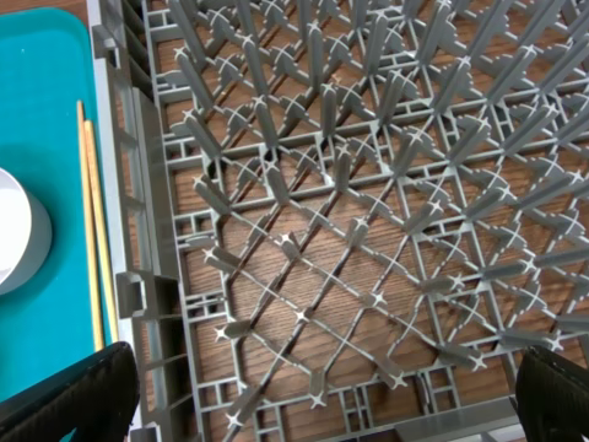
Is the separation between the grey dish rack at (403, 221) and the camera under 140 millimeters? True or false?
false
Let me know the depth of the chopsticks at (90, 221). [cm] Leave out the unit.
38
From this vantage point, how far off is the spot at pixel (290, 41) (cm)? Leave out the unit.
40
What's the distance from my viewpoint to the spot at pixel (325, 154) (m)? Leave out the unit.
0.37
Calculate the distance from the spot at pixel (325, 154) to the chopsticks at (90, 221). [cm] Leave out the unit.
22
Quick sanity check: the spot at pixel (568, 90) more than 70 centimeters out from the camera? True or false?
false
